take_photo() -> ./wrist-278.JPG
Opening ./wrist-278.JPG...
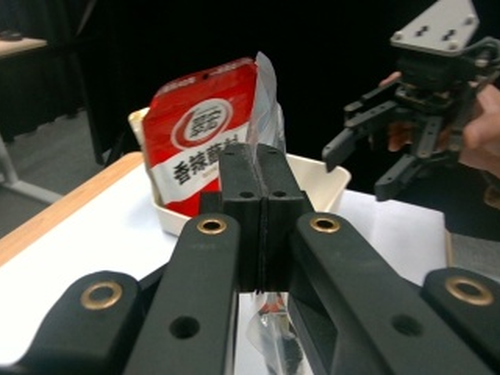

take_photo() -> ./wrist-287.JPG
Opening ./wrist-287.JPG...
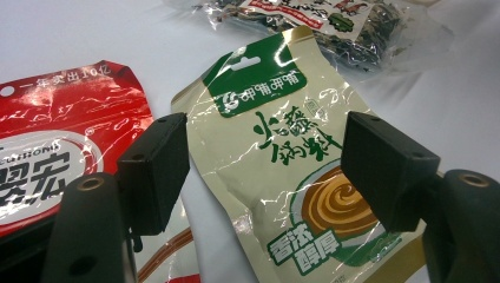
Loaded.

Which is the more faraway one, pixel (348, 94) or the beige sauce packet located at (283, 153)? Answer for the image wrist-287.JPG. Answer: Pixel (348, 94).
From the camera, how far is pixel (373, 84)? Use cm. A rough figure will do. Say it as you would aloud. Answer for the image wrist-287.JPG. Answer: Twenty-two centimetres.
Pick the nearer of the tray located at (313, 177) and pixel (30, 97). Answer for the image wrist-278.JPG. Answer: The tray located at (313, 177).
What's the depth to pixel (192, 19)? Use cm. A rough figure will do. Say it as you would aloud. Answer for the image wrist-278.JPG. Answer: One hundred nine centimetres.
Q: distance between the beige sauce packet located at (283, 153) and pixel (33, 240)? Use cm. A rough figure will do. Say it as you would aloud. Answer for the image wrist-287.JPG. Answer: Thirteen centimetres.
